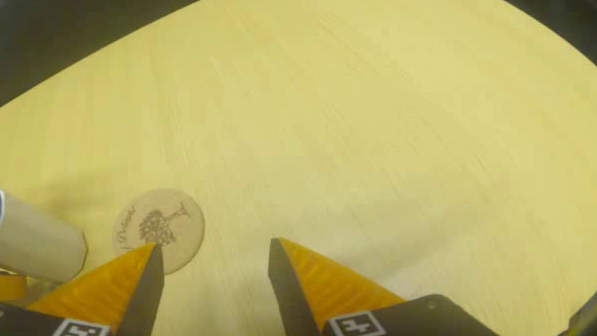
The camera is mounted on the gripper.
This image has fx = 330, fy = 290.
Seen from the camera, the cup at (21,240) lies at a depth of 6.2 in.
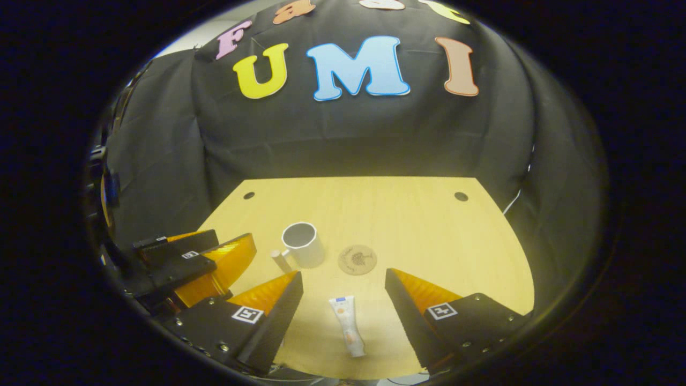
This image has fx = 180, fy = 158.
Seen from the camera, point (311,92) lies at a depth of 20.8 in.
